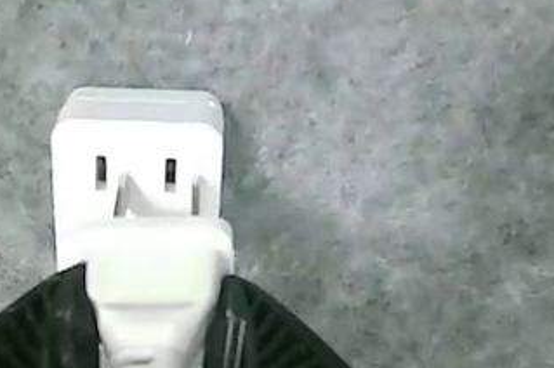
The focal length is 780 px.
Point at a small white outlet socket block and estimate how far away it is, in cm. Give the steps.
Position in the image: (136, 151)
Edge pixels: (52, 178), (221, 178)
Size in pixels = 221 - 52 = 169 px
True size ≈ 2.9 cm
Depth = focal length * true size / size in pixels = 780 * 2.9 / 169 = 13.4 cm
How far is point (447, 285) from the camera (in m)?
0.165
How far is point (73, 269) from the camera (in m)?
0.128
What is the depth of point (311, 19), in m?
0.141
